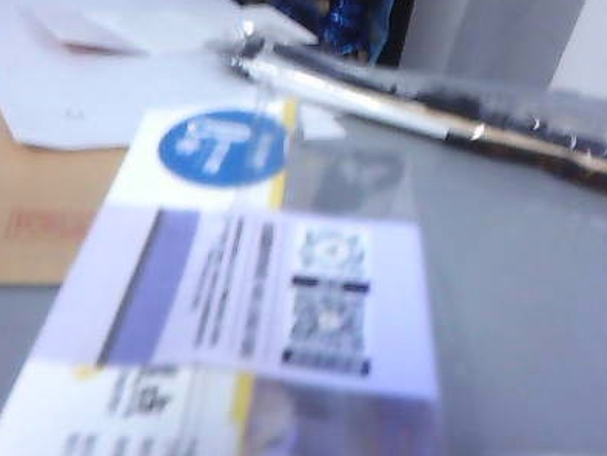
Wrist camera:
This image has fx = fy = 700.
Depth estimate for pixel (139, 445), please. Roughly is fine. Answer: About 9 cm.
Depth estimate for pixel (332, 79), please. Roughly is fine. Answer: About 33 cm.
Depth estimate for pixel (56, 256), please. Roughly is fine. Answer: About 21 cm.
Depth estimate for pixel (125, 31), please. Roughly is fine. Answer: About 34 cm.
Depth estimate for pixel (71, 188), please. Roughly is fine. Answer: About 24 cm.
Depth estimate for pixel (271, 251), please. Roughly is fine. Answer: About 12 cm.
